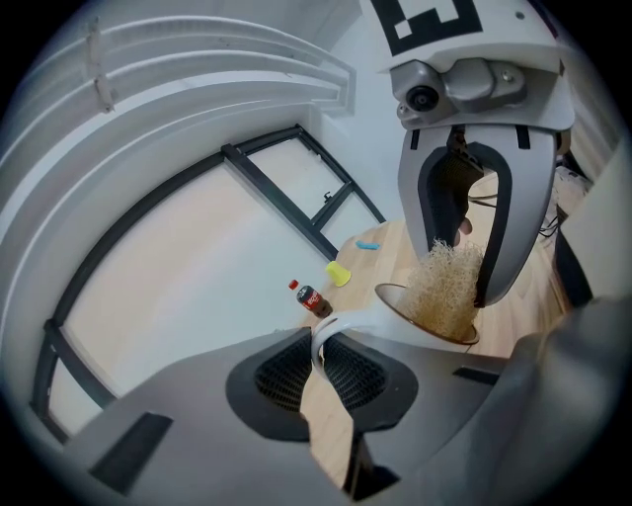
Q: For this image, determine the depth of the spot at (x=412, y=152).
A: The camera is 8.1 centimetres from the spot at (x=412, y=152).
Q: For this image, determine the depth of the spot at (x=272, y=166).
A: The camera is 107.8 centimetres from the spot at (x=272, y=166).
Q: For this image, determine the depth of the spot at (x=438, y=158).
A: The camera is 6.5 centimetres from the spot at (x=438, y=158).
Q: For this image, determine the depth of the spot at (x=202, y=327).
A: The camera is 62.5 centimetres from the spot at (x=202, y=327).
